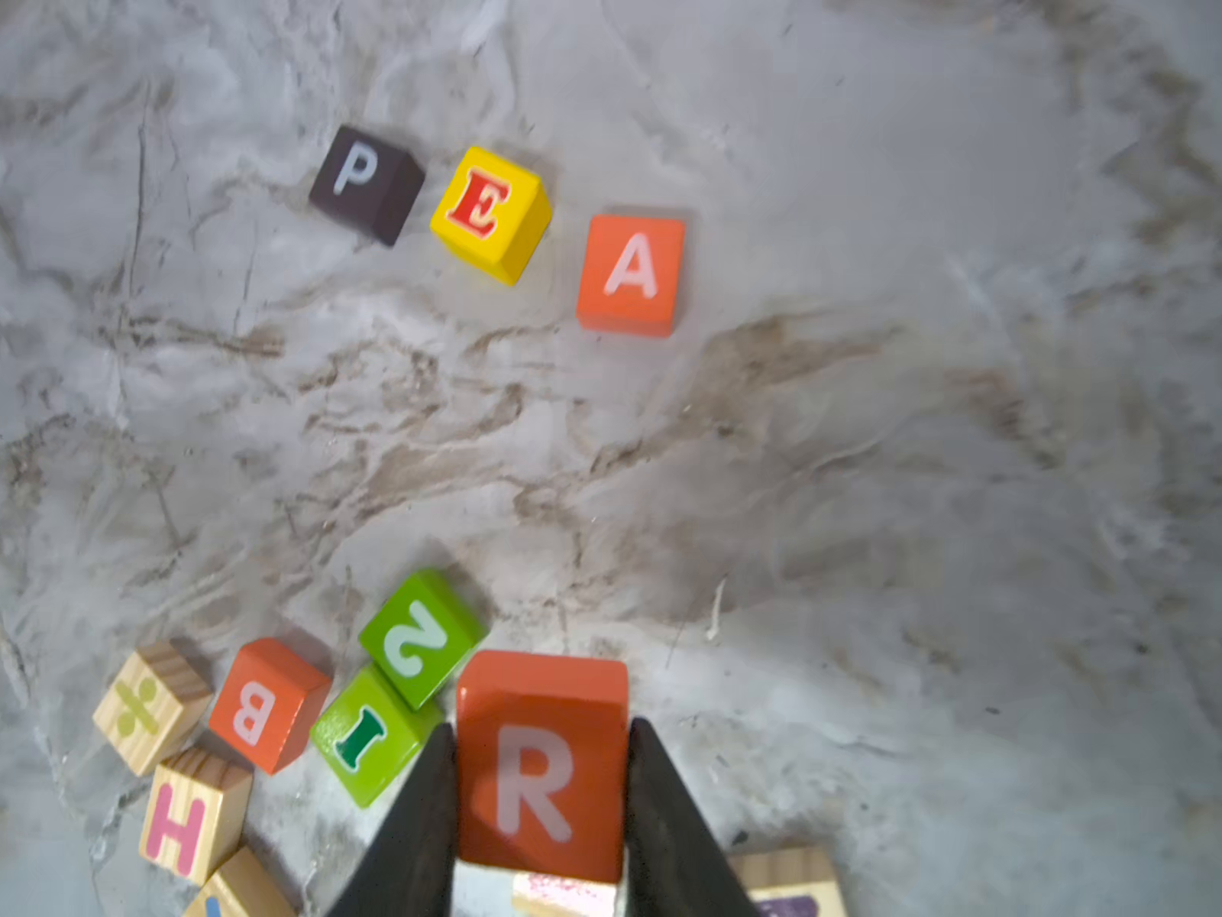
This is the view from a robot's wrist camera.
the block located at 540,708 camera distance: 85mm
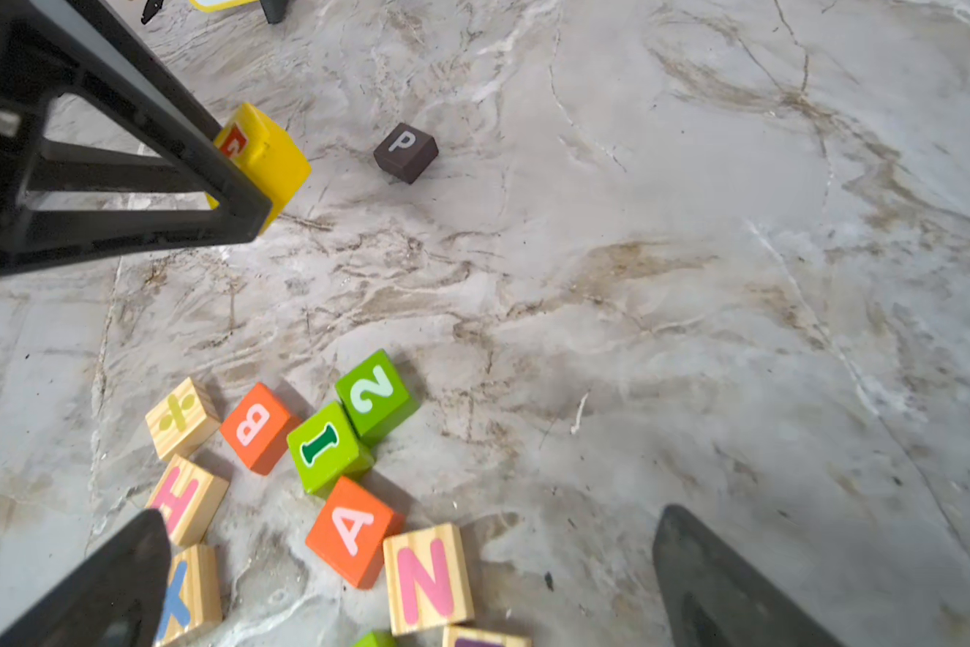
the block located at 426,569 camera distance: 188mm
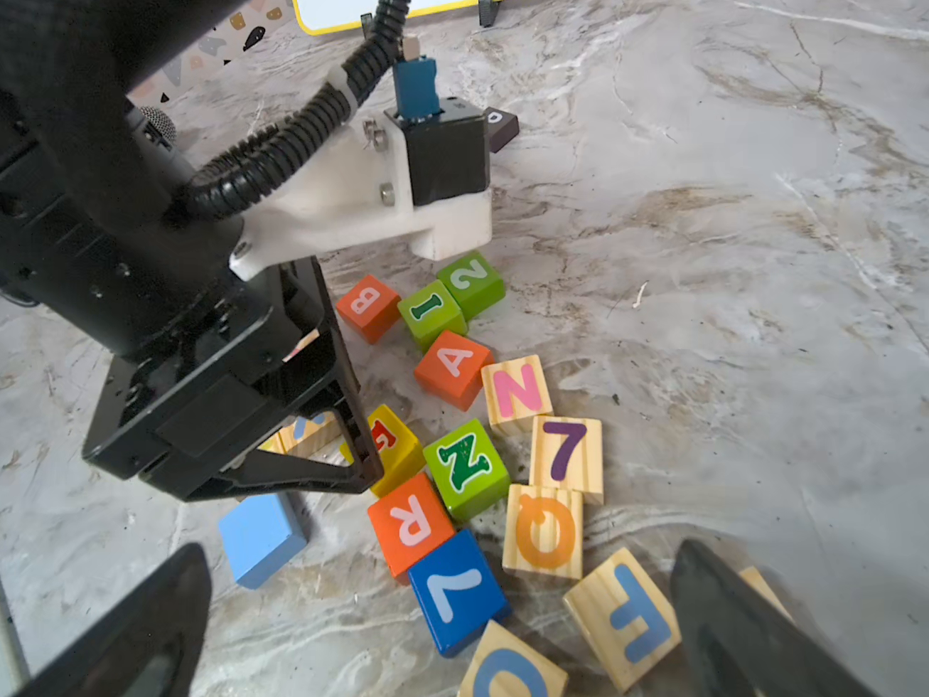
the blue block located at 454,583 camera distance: 181mm
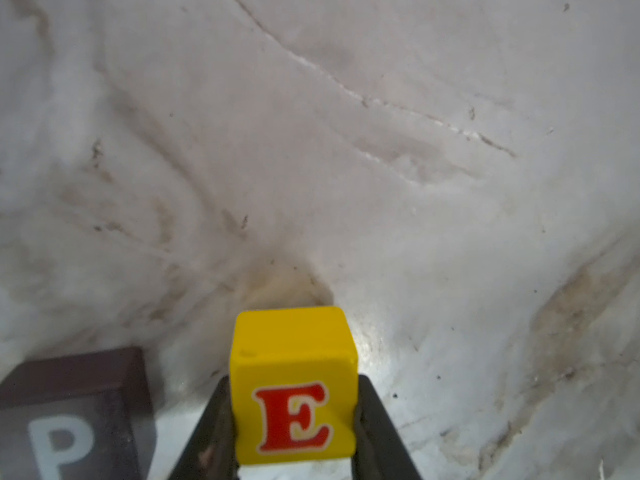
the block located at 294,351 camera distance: 77mm
